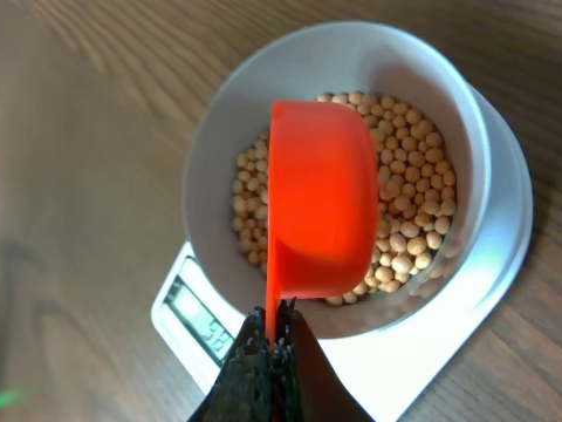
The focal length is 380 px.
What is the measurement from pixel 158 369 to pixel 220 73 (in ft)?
0.725

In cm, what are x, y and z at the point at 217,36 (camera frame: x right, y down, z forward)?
(-4.9, -13.2, 28.5)

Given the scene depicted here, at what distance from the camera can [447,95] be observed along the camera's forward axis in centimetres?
13.1

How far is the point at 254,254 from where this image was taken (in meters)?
0.177

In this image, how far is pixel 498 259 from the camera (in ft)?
0.495

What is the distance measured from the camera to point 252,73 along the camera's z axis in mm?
164

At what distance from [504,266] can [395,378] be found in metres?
0.070

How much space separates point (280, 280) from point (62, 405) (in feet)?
1.057

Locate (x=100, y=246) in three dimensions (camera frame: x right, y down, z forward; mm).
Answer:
(-155, 30, 317)

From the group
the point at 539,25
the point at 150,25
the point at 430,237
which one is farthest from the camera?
the point at 150,25

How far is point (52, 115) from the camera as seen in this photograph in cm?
37.8

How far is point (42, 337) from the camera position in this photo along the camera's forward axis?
1.110 feet

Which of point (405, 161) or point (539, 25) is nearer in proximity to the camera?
point (405, 161)

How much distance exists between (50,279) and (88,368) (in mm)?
95

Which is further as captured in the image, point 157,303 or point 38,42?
point 38,42

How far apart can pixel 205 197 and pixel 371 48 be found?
3.69 inches

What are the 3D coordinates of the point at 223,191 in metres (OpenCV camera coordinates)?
(-0.028, -0.009, 0.184)

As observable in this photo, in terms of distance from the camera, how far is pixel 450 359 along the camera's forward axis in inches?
7.36

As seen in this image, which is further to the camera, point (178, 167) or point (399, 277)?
point (178, 167)

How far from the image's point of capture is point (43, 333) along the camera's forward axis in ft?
1.110

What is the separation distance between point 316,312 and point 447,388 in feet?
0.276

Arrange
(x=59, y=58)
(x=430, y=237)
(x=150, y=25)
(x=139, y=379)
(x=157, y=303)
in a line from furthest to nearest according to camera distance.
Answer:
(x=59, y=58) → (x=150, y=25) → (x=139, y=379) → (x=157, y=303) → (x=430, y=237)

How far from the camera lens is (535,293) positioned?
175 millimetres
